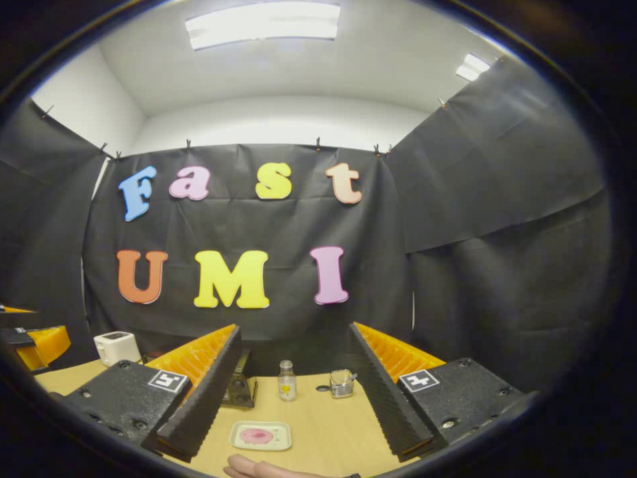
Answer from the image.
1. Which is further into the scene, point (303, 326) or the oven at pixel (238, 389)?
Point (303, 326)
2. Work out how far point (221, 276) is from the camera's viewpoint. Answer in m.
0.908 m
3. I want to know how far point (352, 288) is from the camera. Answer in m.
1.014 m
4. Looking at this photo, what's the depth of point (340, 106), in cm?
200.7 cm
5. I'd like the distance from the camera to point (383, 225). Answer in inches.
45.4 in
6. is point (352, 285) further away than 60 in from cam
No
